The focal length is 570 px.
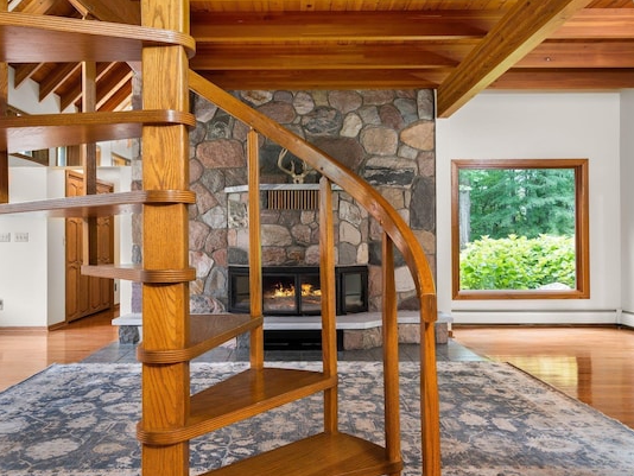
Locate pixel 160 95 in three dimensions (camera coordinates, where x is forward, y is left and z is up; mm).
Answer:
(1455, 403, 367)

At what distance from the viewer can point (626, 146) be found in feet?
22.0

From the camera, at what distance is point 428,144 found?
229 inches

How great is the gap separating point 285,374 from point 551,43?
4.68 m

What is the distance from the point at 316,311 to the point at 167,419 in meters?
3.91

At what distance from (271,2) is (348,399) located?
2853mm

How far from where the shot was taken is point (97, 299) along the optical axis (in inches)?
336

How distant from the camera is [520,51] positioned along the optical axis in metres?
3.88

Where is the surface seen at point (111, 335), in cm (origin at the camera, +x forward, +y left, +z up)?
(638, 231, -109)

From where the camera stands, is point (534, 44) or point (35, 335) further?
point (35, 335)

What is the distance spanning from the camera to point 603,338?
19.5ft

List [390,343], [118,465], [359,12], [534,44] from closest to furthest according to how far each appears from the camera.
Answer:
[390,343]
[118,465]
[534,44]
[359,12]

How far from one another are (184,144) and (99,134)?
14.9 inches

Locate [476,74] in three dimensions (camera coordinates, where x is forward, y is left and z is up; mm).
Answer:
(4600, -1279, 1315)

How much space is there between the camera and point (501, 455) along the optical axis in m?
2.73

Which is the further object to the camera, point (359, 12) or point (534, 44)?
point (359, 12)

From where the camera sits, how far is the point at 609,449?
111 inches

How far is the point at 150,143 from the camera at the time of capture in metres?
1.46

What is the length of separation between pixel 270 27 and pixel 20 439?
329 cm

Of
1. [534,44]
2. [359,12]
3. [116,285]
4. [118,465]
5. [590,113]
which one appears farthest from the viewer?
[116,285]

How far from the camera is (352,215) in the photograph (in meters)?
5.57

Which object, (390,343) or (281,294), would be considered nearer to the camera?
(390,343)

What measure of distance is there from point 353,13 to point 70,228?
192 inches
